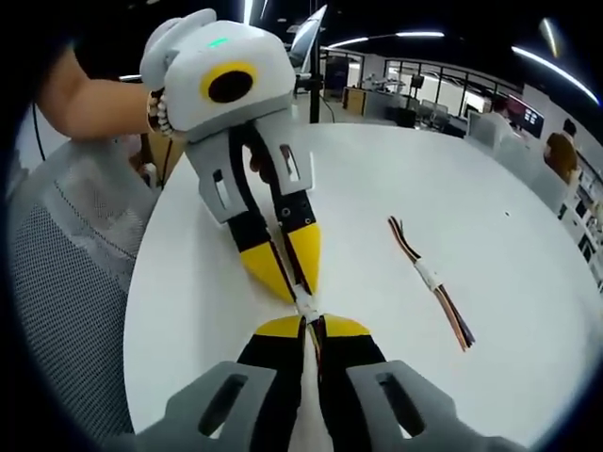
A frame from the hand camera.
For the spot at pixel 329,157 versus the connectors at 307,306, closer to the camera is the connectors at 307,306.
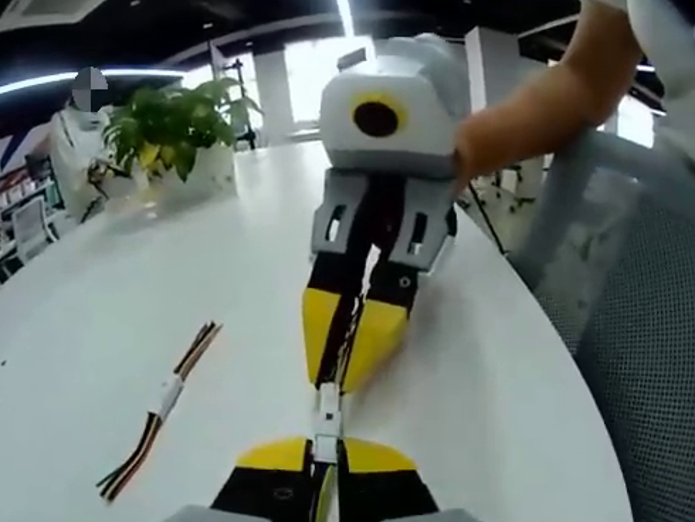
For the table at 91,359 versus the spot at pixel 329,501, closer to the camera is the spot at pixel 329,501.
